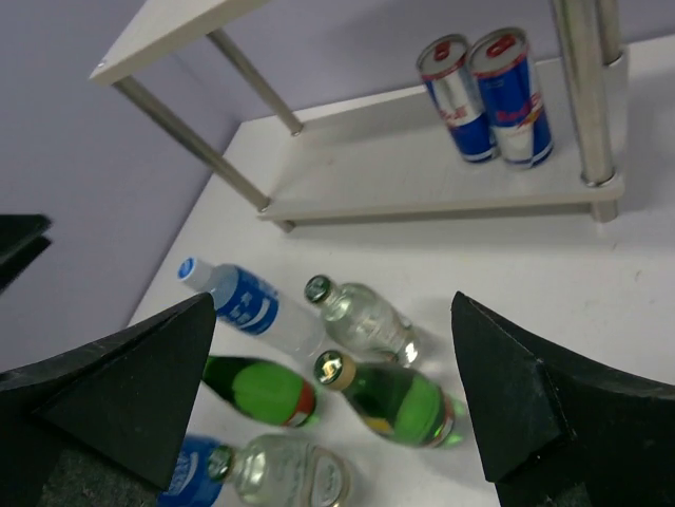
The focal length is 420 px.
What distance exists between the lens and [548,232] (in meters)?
0.455

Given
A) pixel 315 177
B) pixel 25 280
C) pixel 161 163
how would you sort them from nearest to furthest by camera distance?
1. pixel 315 177
2. pixel 25 280
3. pixel 161 163

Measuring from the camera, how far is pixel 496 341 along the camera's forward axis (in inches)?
4.02

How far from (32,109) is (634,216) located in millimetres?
897

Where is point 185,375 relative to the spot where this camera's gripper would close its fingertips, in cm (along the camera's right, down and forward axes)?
(-4.2, 1.8, -2.8)

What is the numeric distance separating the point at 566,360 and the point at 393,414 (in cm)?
27.0

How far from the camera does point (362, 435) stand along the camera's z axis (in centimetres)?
45.6

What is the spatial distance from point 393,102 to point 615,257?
1.192ft

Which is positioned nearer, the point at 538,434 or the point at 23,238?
the point at 538,434

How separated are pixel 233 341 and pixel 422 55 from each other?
1.573 feet

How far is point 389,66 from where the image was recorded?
70.1 centimetres

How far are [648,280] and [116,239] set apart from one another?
0.859 meters

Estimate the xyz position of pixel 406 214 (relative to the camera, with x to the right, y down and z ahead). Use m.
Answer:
(0.084, -0.051, 0.579)

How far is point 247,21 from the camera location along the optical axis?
726 millimetres

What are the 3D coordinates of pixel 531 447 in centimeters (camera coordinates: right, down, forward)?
(3.7, 3.9, 8.3)

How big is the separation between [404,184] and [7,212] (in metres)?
0.654

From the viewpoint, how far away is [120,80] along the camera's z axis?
472mm

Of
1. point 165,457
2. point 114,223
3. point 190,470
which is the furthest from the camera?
point 114,223

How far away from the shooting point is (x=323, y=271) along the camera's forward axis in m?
0.613

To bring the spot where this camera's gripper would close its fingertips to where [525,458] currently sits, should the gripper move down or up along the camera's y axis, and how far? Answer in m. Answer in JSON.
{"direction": "down", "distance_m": 0.024}

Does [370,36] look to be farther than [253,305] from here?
Yes

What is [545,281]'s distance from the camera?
431 millimetres

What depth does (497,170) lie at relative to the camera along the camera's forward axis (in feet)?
1.486

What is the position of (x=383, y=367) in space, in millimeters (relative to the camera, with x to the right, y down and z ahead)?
(30, 94, 338)

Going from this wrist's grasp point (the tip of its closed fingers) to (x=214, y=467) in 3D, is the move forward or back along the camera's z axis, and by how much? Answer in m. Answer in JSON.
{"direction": "forward", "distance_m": 0.181}

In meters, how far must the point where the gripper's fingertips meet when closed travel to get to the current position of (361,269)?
0.428

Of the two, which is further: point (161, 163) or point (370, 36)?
point (161, 163)
